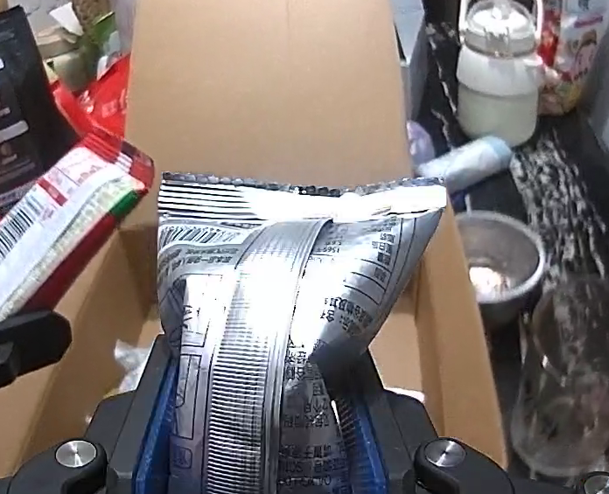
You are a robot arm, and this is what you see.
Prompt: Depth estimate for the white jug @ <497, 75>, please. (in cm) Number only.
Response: 52.9

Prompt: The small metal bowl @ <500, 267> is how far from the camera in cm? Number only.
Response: 43.4

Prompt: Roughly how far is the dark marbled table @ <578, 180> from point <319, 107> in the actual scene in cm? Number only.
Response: 32.1

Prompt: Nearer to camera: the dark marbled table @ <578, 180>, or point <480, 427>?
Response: point <480, 427>

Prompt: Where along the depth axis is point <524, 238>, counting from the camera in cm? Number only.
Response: 40.8

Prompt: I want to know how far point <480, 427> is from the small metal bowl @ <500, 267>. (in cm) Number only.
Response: 22.8

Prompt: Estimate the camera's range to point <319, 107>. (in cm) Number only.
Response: 40.5

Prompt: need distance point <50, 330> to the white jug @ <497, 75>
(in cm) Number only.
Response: 51.6

